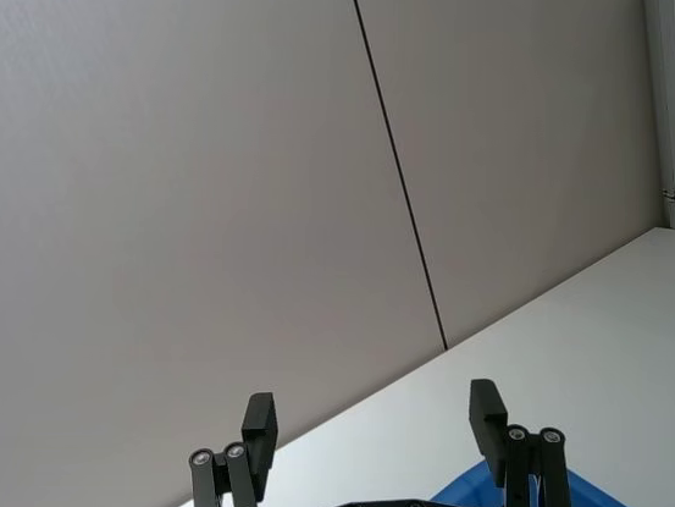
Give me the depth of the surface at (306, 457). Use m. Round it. It's roughly 0.50 meters from the lens.
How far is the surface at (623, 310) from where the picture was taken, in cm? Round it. Roughly 58 centimeters.
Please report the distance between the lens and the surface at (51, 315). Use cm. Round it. Its depth is about 43 centimeters.
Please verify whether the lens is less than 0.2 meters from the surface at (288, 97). Nope.
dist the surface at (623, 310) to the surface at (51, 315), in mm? My estimate is 617 millimeters.
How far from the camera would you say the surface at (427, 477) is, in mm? It's about 435 millimeters away.
